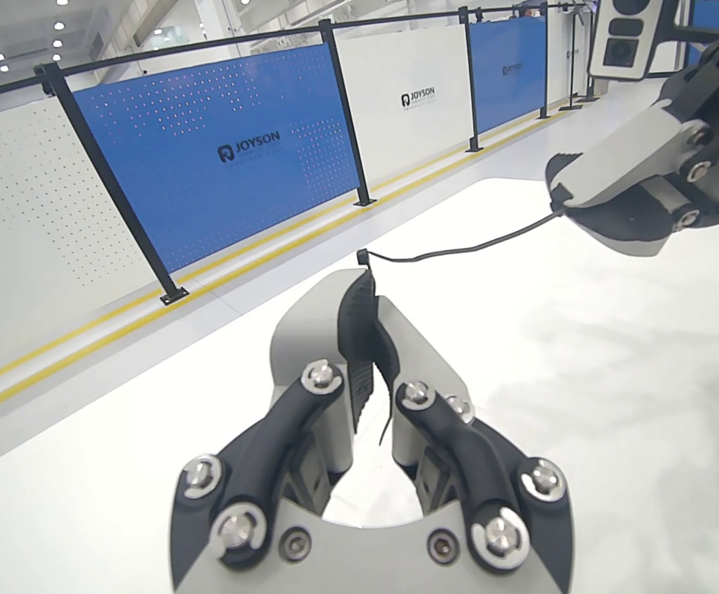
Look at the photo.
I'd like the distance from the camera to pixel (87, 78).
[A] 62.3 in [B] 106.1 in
A
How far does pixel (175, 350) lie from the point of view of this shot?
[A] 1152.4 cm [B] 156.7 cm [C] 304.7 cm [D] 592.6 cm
B
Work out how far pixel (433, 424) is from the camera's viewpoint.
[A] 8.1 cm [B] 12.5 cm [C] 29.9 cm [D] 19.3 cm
A
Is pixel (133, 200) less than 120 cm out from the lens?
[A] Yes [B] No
B
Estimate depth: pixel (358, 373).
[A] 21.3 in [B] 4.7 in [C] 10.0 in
B
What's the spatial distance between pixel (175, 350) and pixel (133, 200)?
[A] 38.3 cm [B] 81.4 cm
B
